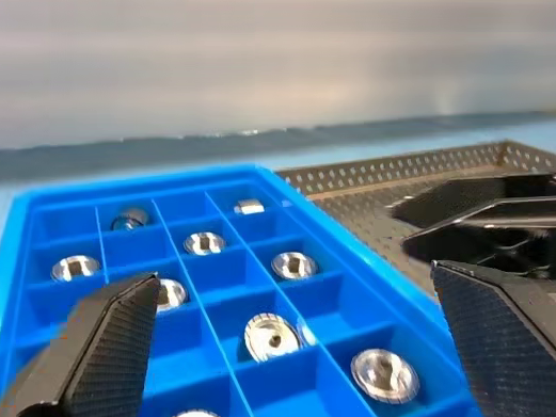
A string stretched from point column 54, row 297 to point column 545, row 396 would measure 26.7 cm.
The distance from the camera to point column 261, row 196 is 40.4 cm.
Point column 111, row 299 has a depth from the camera of 8.0 cm.
The depth of point column 54, row 297 minus the depth of point column 545, row 396 comes out to 19.1 cm.
The estimated depth of point column 14, row 221 from the camera is 28.9 cm.
From where the picture was taken, point column 108, row 341 is about 7.2 cm away.
Relative to the camera, point column 383, row 244 sits at a depth of 41.1 cm.
